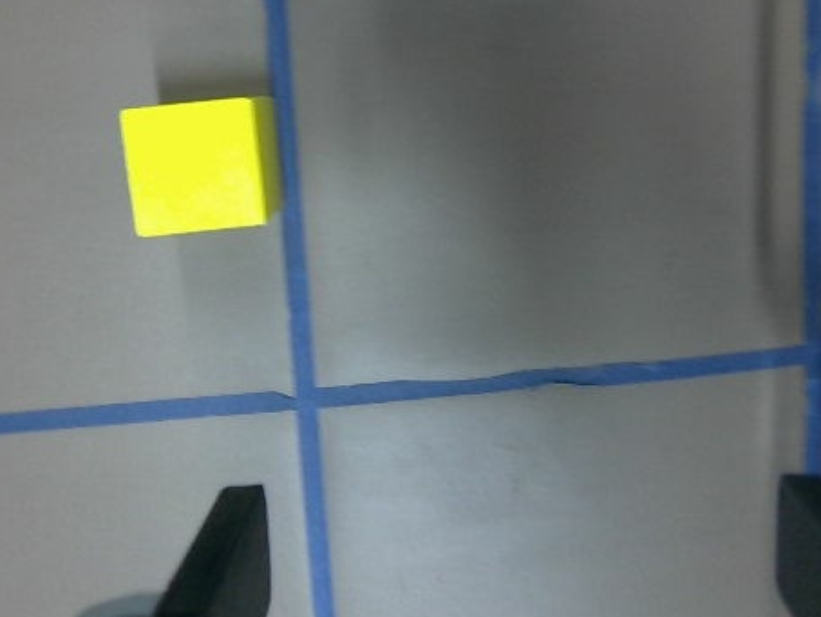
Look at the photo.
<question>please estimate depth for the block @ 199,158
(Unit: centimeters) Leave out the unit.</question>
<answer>31.9</answer>
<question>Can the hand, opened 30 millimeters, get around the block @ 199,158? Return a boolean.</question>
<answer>false</answer>
